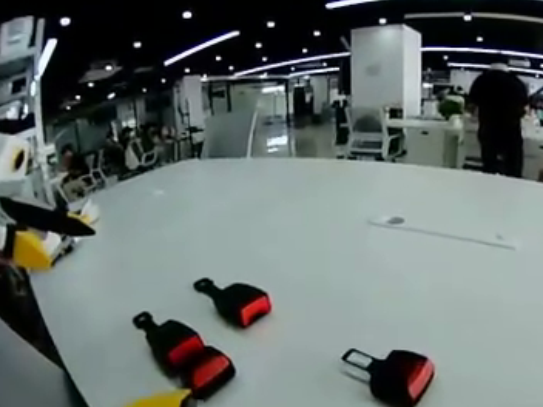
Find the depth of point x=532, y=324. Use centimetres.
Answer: It's about 27.6 centimetres away.
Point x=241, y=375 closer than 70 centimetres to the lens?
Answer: Yes
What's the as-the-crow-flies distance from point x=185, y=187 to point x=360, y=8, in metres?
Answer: Approximately 4.703 metres.
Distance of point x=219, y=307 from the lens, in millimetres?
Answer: I'd say 399 millimetres.
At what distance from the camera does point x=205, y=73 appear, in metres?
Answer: It's roughly 6.845 metres from the lens.
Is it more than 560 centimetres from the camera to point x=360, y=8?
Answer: No
